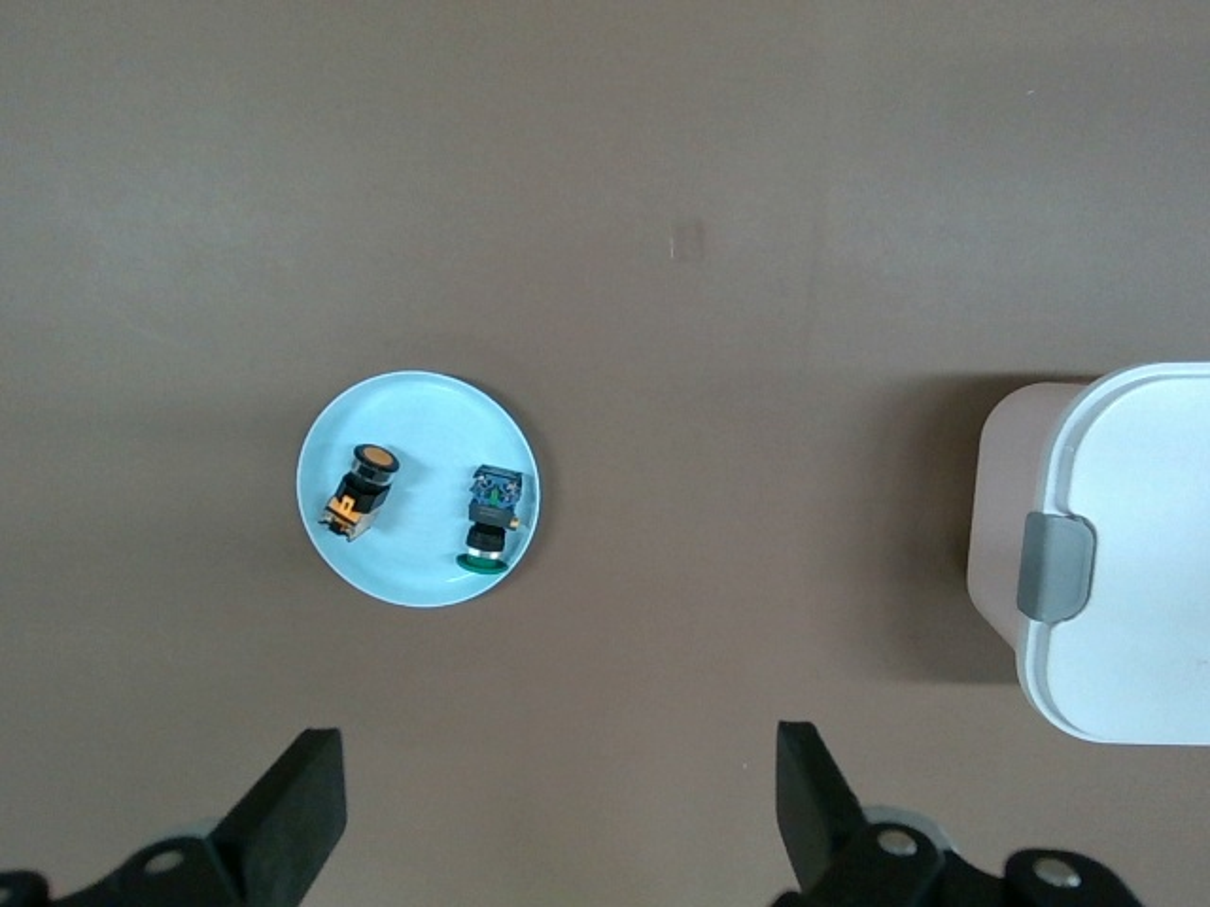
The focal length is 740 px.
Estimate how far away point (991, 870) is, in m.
0.645
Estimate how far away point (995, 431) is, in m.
0.526
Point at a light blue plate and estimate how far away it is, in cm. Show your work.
Location: (439, 424)
Edges: (297, 488), (539, 488)
Apparent span = 539 - 297 = 242 px
Physical span ~ 18.6 cm
Distance from the camera = focal length * physical span / apparent span = 740 * 18.6 / 242 = 56.9 cm
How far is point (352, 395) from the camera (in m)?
0.544
